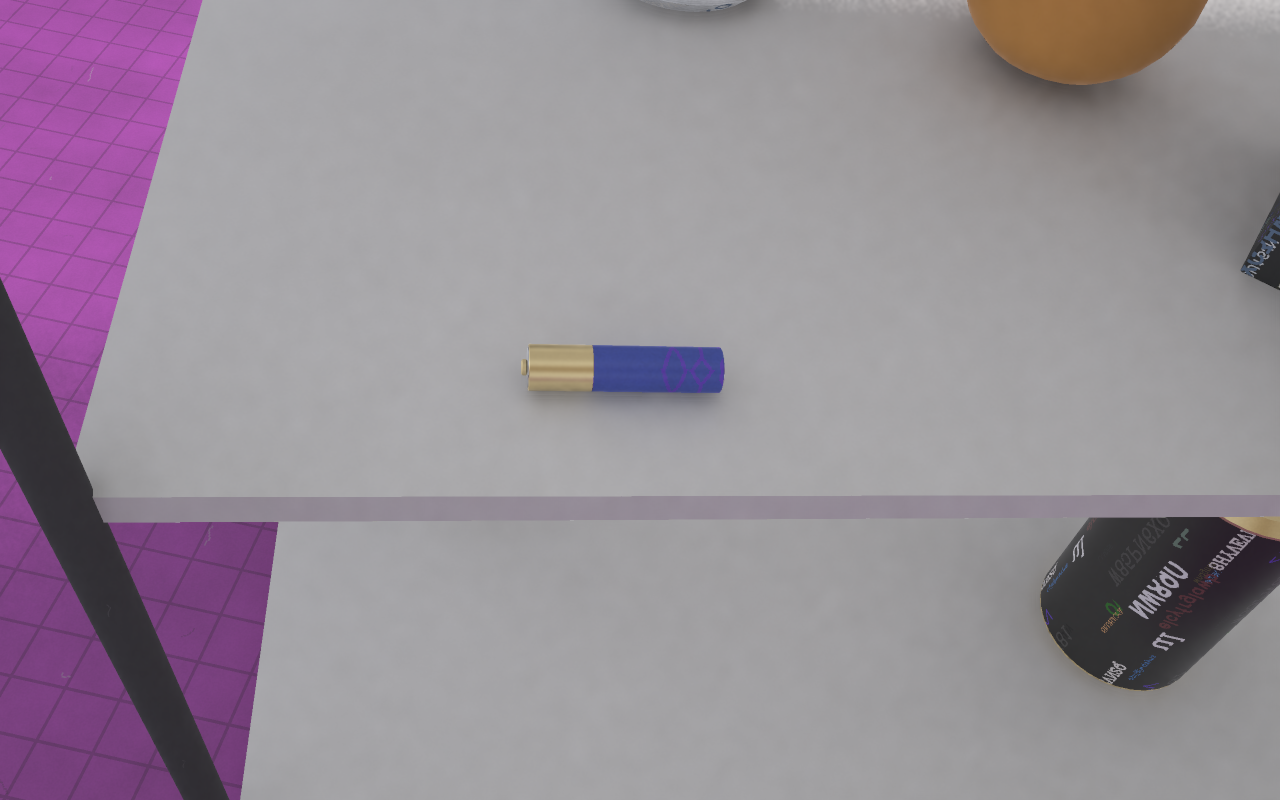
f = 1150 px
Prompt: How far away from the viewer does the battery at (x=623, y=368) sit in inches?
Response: roughly 10.0 inches

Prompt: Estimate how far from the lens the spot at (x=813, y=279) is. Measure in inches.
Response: roughly 11.5 inches

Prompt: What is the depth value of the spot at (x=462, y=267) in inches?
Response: roughly 11.1 inches

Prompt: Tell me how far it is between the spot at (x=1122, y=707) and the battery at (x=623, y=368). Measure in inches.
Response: roughly 12.6 inches

